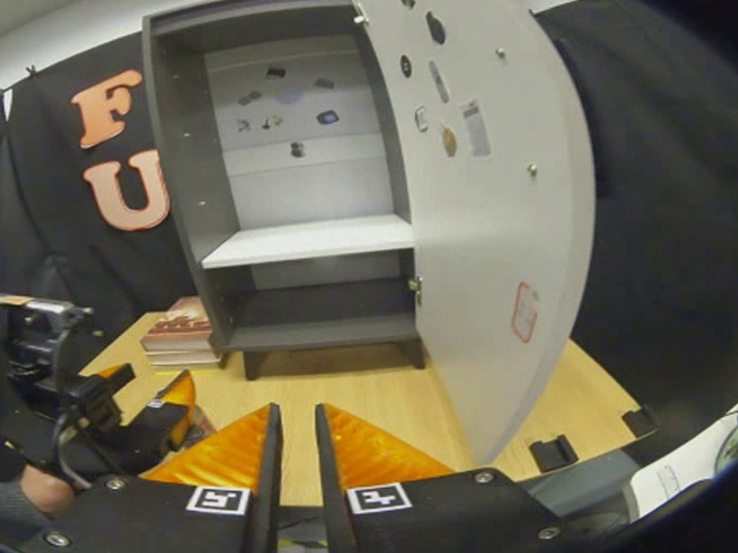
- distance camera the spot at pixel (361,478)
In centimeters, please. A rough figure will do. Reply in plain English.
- About 8 cm.
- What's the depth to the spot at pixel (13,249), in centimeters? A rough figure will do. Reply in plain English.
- The camera is 62 cm from the spot at pixel (13,249).
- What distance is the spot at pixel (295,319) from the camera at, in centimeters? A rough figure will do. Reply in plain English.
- I'd say 73 cm.
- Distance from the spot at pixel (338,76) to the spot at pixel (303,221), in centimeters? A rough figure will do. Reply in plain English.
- About 47 cm, straight-line.
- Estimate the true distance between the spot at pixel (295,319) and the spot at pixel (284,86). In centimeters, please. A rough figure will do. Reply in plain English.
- My estimate is 66 cm.
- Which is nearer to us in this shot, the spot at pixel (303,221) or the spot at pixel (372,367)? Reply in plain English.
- I'd say the spot at pixel (372,367).
